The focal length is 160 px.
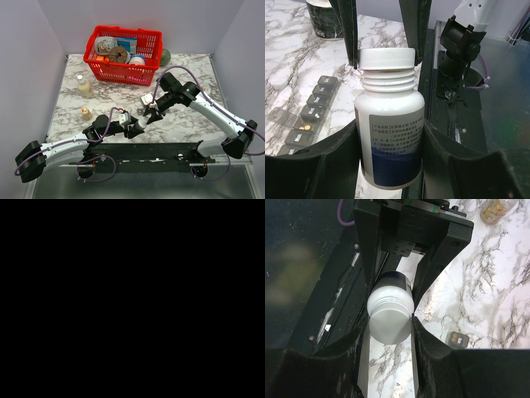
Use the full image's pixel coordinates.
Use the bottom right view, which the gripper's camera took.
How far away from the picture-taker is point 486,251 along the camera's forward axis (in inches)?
15.73

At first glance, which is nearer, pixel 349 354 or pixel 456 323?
pixel 349 354

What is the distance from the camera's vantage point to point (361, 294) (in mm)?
385

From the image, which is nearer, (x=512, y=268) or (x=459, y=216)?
(x=459, y=216)

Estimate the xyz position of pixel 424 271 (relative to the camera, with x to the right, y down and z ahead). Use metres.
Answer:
(0.026, -0.029, 0.168)

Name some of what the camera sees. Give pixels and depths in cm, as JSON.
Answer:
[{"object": "cap", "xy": [389, 325], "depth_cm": 14.3}]

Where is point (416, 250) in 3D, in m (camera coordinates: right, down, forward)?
(0.023, -0.061, 0.203)

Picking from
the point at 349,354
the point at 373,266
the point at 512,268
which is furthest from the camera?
the point at 512,268

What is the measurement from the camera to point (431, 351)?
0.07m

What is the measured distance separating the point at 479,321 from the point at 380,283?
0.30 meters

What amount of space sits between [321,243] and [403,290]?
330 mm

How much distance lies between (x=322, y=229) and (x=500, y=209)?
1.385 feet

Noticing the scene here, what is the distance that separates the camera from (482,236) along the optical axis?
1.328ft

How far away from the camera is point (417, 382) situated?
9.3 centimetres

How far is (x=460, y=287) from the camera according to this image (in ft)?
1.27

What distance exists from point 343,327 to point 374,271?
0.804 feet

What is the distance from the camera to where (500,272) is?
39.3cm

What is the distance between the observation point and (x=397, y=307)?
14.1 cm
